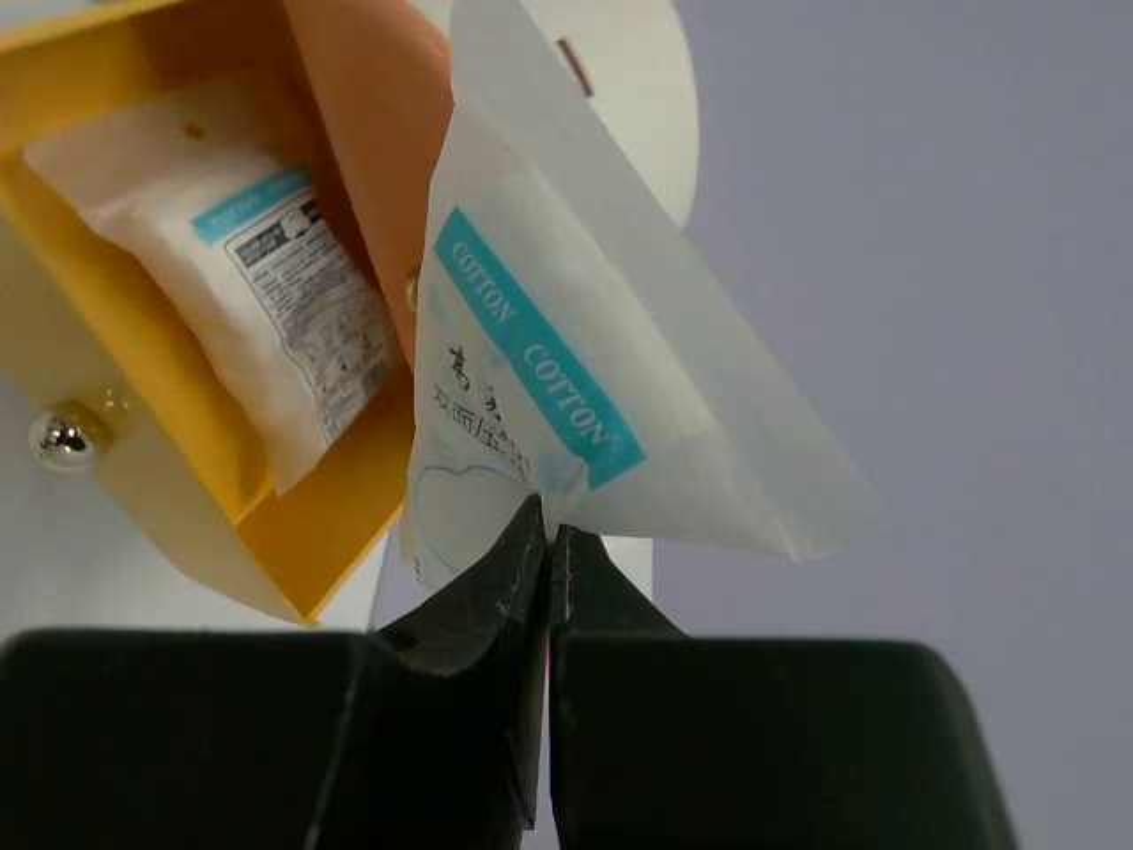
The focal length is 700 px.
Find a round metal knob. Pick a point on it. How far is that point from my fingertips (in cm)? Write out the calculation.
Where the fingertips would meet: at (554, 509), depth ≈ 14.9 cm
Round metal knob: at (68, 438), depth ≈ 22.0 cm
Ahead = object depth - fingertip depth = 22.0 - 14.9 = 7.1 cm
Right of the fingertips ≈ -15.9 cm
Down from the fingertips ≈ -1.3 cm
Total distance = sqrt(ahead^2 + right^2 + down^2) = sqrt(7.1^2 + (-15.9)^2 + (-1.3)^2) = 17.5 cm
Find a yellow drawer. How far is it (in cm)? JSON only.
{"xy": [92, 335], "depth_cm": 19.6}
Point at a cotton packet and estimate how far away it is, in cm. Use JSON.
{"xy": [595, 379], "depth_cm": 12.1}
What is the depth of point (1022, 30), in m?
0.438
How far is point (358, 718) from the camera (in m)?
0.033
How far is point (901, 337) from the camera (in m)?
0.448
